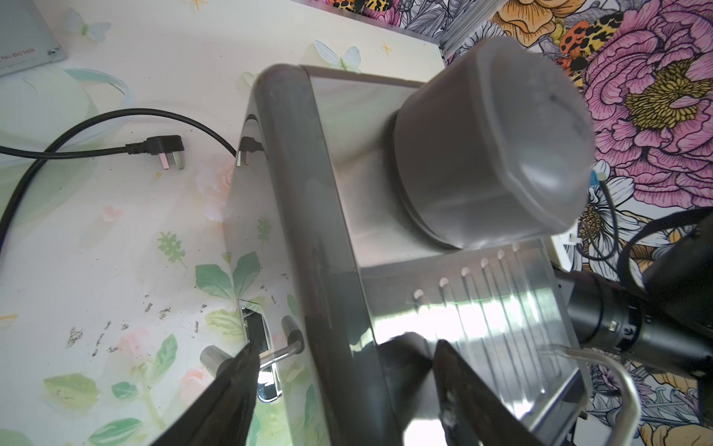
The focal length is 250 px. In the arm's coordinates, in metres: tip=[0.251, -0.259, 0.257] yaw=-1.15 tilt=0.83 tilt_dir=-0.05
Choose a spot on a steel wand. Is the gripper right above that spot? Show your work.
Steel wand: at (267, 359)
Where the gripper would land: (349, 357)
Gap right in the image ~ -0.020 m
Gap up in the image ~ -0.010 m
Image right, in the arm's axes = (cos(yaw), sin(yaw)) = (cos(-1.15), sin(-1.15)) = (0.408, -0.913)
Image up, in the arm's axes = (-sin(yaw), cos(yaw)) = (0.913, 0.408)
Move = gap right * image right + gap up * image up = -0.020 * (0.408, -0.913) + (-0.010) * (0.913, 0.408) = (-0.017, 0.014) m
Goal = tip + move = (0.251, -0.259) + (-0.017, 0.014) = (0.234, -0.245) m
Distance to move = sqrt((-0.017)**2 + 0.014**2) = 0.022 m
Lined up (within 0.02 m)? 0.022 >= 0.02, so no
